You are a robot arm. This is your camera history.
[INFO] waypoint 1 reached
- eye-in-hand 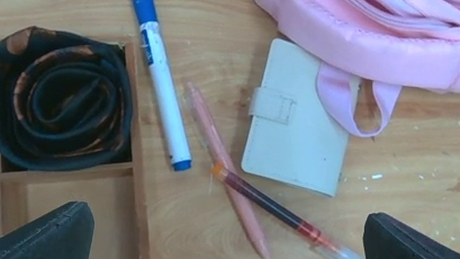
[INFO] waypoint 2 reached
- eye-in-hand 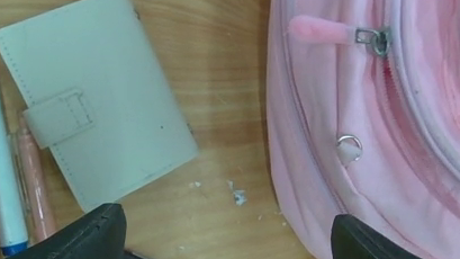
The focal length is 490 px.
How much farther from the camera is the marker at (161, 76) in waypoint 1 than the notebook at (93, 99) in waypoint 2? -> 3.7 inches
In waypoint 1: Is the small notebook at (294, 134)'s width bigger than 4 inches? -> No
